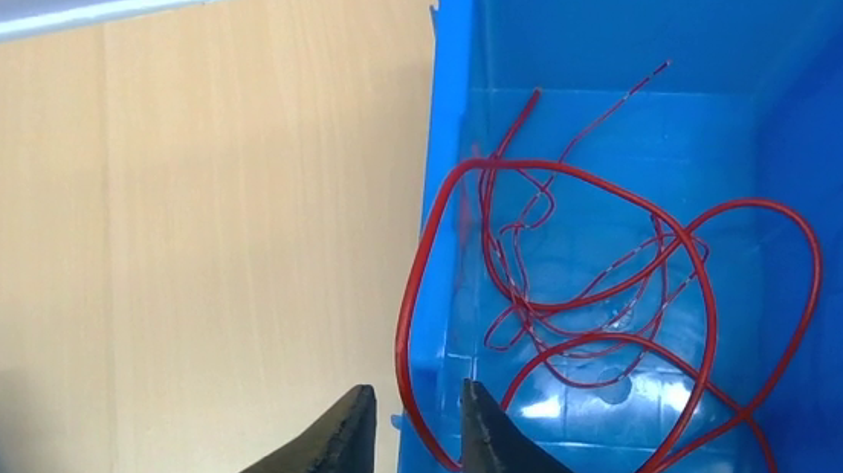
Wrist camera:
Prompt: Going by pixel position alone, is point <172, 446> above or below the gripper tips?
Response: In the picture, point <172, 446> is below the gripper tips.

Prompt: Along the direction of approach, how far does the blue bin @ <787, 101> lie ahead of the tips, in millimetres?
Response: Estimated 147 mm.

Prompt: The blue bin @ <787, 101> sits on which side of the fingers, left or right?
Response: Should be right.

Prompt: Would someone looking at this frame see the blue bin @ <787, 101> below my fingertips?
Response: No.

